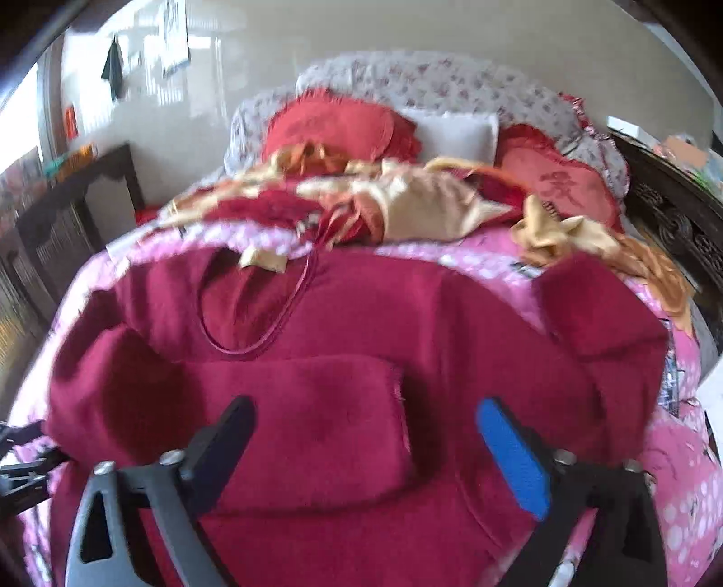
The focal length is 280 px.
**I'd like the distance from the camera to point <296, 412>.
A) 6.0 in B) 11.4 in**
A) 6.0 in

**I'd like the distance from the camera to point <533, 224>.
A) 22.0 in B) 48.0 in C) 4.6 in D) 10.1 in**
D) 10.1 in

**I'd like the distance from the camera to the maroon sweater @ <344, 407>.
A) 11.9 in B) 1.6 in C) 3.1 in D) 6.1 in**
D) 6.1 in

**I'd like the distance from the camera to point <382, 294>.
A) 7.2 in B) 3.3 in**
A) 7.2 in

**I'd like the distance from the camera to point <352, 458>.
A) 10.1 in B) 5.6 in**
B) 5.6 in

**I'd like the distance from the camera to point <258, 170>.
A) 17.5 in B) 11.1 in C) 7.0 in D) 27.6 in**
A) 17.5 in

